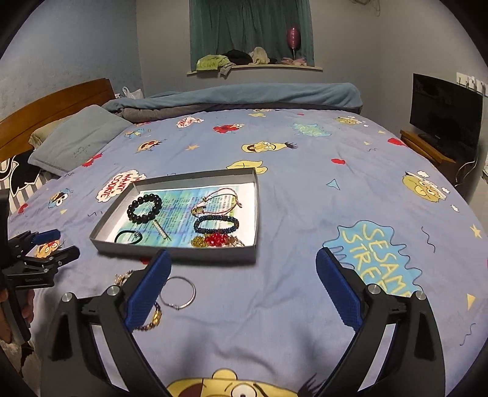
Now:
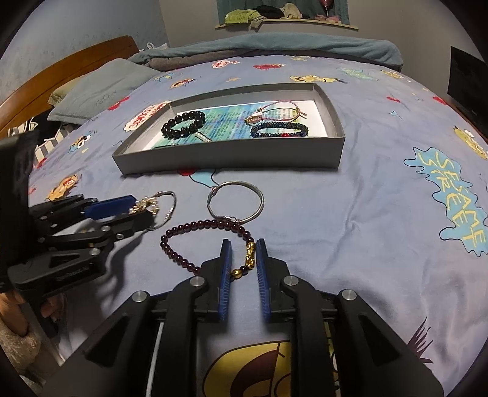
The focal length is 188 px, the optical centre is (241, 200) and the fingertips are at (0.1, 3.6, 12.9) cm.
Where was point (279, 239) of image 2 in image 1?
[203, 320]
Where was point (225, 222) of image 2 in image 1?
[170, 307]
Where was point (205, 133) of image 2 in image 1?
[160, 221]
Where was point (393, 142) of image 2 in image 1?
[318, 224]
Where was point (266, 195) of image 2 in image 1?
[197, 288]
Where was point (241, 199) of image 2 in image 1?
[181, 290]
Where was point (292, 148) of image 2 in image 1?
[216, 253]
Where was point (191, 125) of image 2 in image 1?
[149, 213]
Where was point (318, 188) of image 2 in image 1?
[236, 282]
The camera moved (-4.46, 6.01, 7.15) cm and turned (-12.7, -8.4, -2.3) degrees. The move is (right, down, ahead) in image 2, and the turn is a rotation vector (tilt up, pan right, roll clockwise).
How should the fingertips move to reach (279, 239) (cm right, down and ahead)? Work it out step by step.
Match in image 1: (203, 320)
Lens distortion: too large to triangulate
Estimated depth ≈ 12.7 cm
Right of the camera = (x - centre x) · depth / focal length = (279 - 241) · 12.7 / 188 = 2.6 cm
Down from the camera = (y - centre y) · depth / focal length = (239 - 200) · 12.7 / 188 = 2.6 cm
From the fingertips = (right, down, depth) - fingertips = (2.6, 2.6, 12.7) - (0.1, 3.6, 12.9) = (2.5, -1.0, -0.2) cm
Would closing now pinch that exact spot? maybe
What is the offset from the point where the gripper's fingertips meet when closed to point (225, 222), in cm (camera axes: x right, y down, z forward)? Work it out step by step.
Match in image 1: (170, 307)
Lens distortion: too large to triangulate
Estimated depth ≈ 14.4 cm
Right of the camera = (x - centre x) · depth / focal length = (225 - 241) · 14.4 / 188 = -1.2 cm
Down from the camera = (y - centre y) · depth / focal length = (222 - 200) · 14.4 / 188 = 1.7 cm
From the fingertips = (right, down, depth) - fingertips = (-1.2, 1.7, 14.4) - (0.1, 3.6, 12.9) = (-1.3, -1.9, 1.5) cm
Would closing now pinch that exact spot? no
